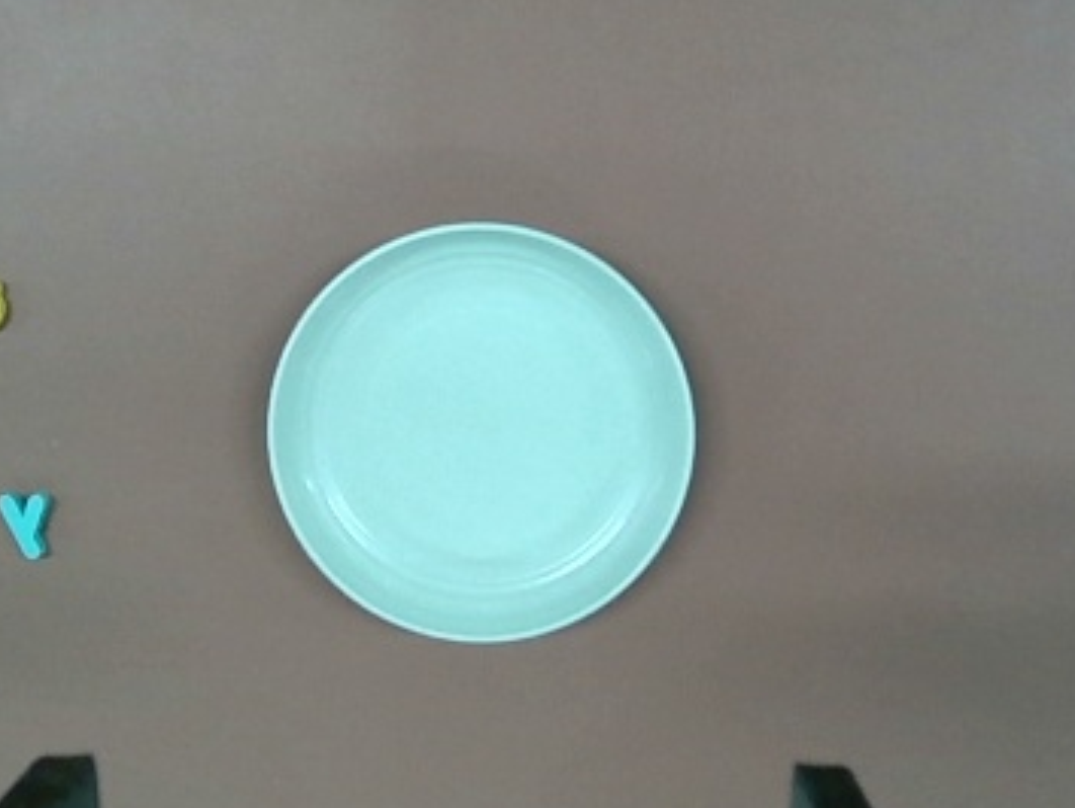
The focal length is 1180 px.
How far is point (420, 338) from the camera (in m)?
0.563
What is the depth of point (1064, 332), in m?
0.563
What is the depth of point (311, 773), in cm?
59.9
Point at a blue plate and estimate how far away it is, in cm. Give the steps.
Position in the image: (481, 405)
Opposite edges: (268, 434), (693, 434)
Apparent size = 693 - 268 = 425 px
Actual size: about 19.9 cm
Distance = focal length * actual size / apparent size = 1180 * 19.9 / 425 = 55.3 cm
